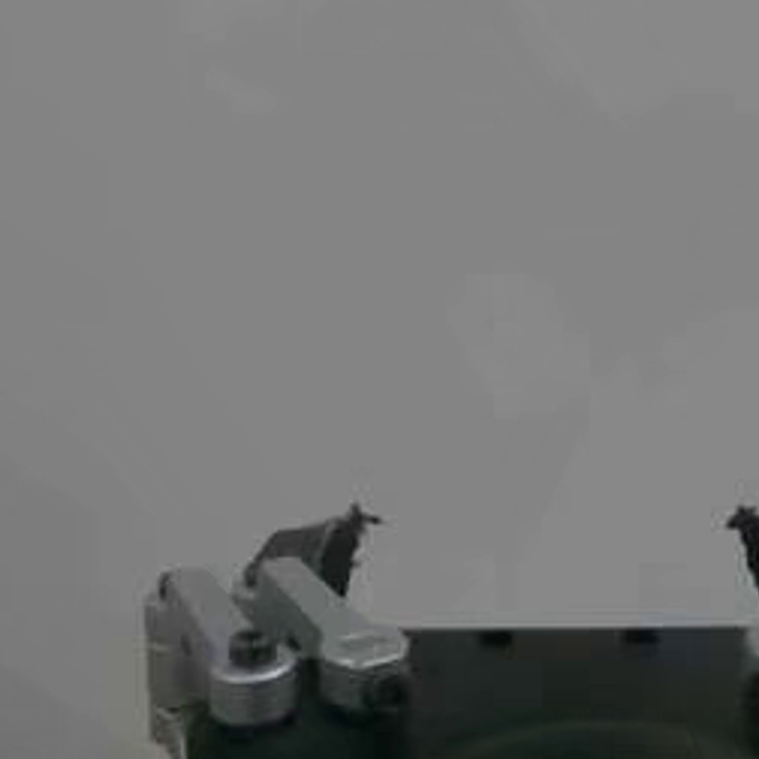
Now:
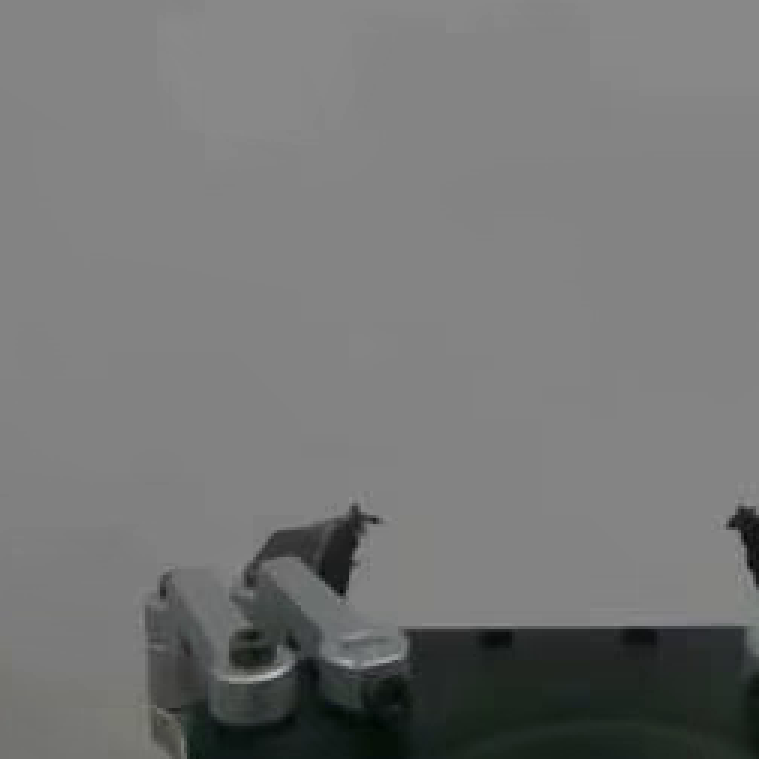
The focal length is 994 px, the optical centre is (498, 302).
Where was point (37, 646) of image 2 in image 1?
out of view
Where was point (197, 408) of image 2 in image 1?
[48, 286]
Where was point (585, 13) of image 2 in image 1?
out of view
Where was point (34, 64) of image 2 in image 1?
out of view
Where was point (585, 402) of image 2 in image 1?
[460, 301]
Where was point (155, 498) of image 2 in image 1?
out of view
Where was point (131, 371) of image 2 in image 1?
out of view
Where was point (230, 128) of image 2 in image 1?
out of view
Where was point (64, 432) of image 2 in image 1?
out of view
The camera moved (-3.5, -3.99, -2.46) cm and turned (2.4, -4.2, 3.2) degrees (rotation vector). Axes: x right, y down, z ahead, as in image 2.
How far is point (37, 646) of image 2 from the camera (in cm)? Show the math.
Match in image 1: out of view, so can't triangulate
Depth by eye ≈ 68.2 cm
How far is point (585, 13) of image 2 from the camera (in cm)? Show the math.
Match in image 1: out of view, so can't triangulate
Depth by eye ≈ 63.4 cm
